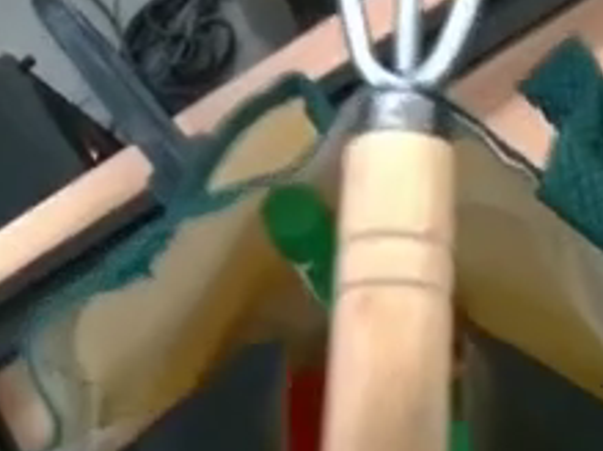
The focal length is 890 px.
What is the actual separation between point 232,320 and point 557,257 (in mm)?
60

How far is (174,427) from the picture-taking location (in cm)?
8.0

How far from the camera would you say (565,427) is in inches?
3.08

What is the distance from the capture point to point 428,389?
122 mm

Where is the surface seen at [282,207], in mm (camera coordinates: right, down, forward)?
(-3, -3, 153)

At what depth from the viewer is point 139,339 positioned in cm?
15.9

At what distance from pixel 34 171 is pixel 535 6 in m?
0.474

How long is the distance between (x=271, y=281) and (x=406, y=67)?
1.84 inches

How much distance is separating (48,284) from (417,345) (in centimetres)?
19.0

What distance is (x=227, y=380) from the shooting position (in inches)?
3.60

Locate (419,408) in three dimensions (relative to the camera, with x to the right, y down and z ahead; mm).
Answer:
(16, 25, 120)

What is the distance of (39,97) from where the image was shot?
0.687 meters

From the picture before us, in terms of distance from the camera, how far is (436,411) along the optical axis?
12.1 centimetres

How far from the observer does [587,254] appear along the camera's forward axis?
0.133 m

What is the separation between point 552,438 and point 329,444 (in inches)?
1.96

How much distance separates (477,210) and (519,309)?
1.8 centimetres

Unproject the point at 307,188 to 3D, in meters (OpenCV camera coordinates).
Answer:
(0.001, -0.006, 0.150)

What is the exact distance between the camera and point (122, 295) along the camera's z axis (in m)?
0.154
